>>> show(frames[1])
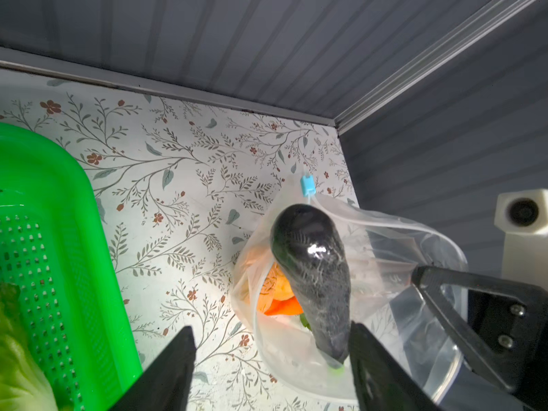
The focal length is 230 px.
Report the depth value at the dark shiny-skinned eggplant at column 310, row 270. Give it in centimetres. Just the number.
12.6

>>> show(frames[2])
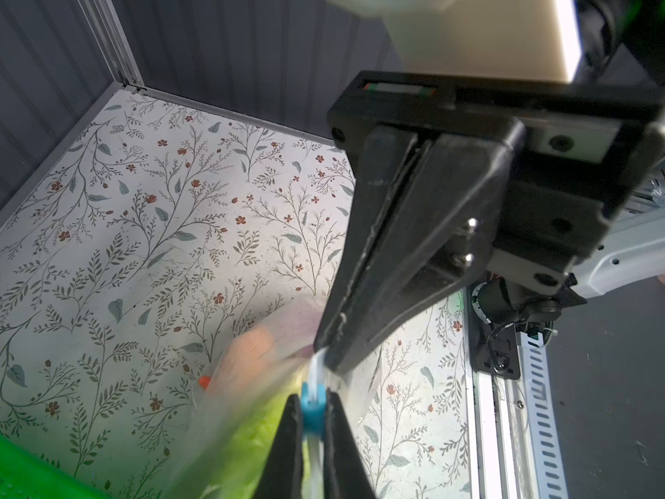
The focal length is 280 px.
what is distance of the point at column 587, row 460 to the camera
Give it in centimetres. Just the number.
40.6

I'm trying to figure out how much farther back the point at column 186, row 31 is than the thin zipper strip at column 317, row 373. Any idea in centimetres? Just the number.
40.2

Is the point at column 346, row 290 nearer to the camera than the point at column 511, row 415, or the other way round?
point at column 346, row 290

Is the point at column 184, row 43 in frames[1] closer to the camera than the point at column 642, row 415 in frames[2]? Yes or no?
Yes.

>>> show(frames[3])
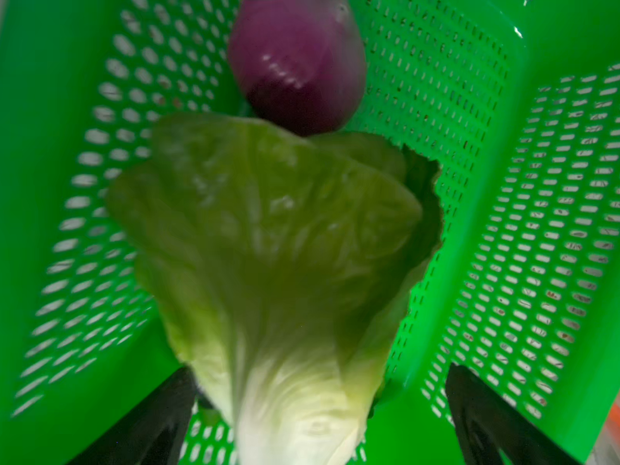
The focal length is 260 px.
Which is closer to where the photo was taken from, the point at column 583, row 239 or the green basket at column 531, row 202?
point at column 583, row 239

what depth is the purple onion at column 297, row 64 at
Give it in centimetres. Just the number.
11.3

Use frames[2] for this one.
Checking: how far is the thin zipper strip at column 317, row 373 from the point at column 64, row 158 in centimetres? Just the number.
59.7

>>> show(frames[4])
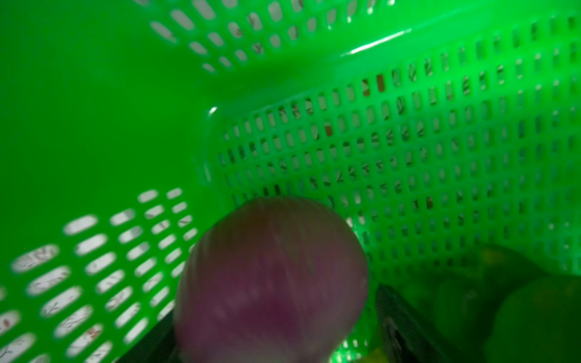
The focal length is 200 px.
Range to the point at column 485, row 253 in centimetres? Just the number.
10.3

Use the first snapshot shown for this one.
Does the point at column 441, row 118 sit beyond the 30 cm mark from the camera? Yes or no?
Yes.

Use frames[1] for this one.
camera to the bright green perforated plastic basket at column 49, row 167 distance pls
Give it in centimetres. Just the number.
21.2

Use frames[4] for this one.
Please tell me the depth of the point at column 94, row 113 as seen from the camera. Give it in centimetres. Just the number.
6.6

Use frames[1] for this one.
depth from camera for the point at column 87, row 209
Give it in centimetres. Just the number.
20.8

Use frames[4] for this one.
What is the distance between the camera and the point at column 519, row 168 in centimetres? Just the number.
9.4

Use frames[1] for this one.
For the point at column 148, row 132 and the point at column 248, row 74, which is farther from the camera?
point at column 248, row 74

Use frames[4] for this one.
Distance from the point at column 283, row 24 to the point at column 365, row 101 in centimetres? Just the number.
4.6

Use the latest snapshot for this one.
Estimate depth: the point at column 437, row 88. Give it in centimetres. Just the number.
9.0

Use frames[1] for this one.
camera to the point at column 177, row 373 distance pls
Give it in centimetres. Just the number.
7.6

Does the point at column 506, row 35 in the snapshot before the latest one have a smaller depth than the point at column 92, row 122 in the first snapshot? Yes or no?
Yes.

